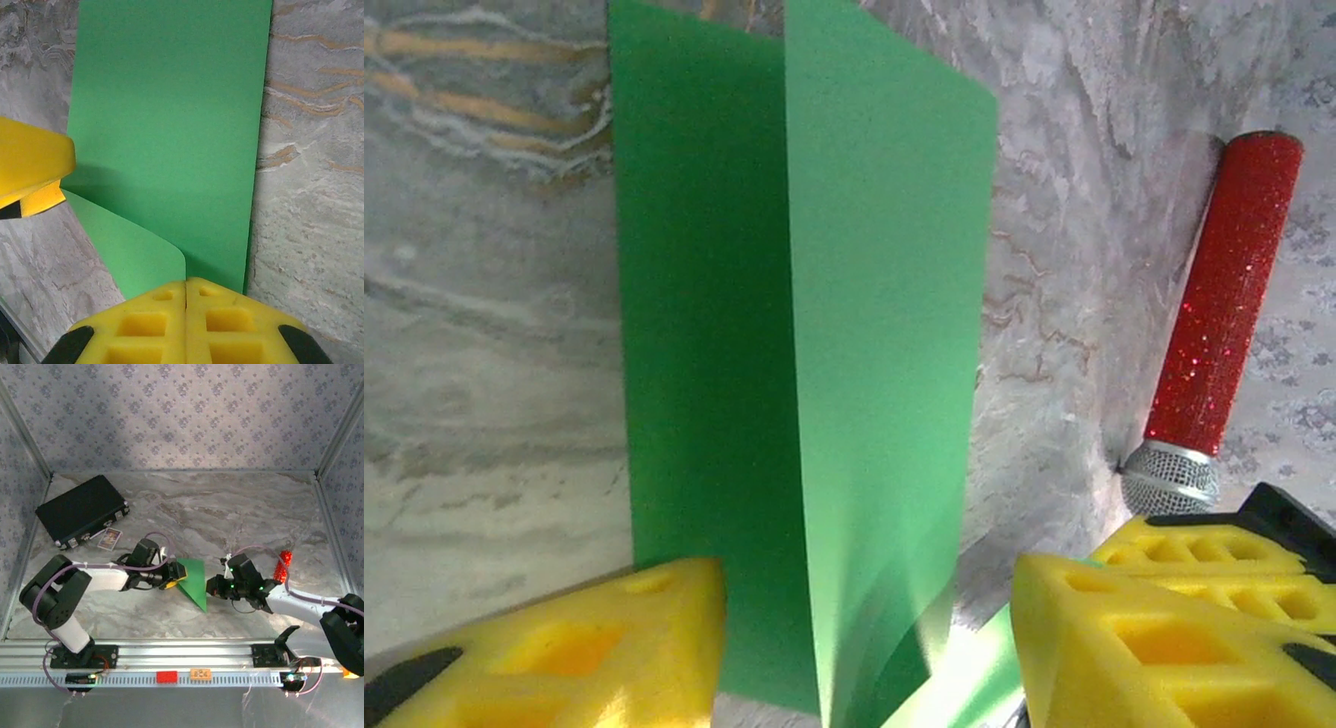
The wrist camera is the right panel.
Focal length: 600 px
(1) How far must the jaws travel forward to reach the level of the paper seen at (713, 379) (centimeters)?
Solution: The paper seen at (713, 379): 1.6 cm.
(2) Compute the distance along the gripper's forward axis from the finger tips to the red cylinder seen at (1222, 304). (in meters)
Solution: About 0.242 m.
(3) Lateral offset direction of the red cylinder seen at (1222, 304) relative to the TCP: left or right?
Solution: right
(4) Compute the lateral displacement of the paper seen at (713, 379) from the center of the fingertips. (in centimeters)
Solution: Close to 2.5 cm left.
